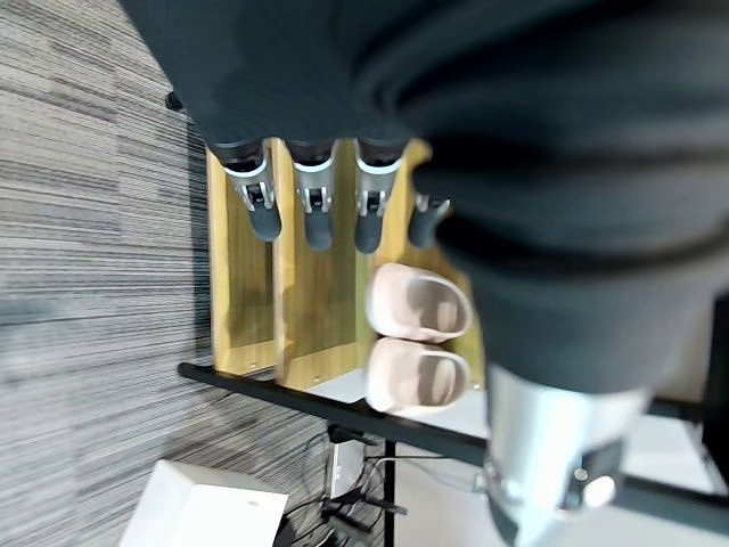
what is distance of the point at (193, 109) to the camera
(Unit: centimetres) 7.5 centimetres
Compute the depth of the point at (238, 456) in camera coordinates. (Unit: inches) 32.2 inches
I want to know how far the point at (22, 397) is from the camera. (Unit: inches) 20.0 inches
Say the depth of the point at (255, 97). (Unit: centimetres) 7.0 centimetres
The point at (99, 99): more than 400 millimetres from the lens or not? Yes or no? yes
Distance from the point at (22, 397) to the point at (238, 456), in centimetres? 42.9 centimetres
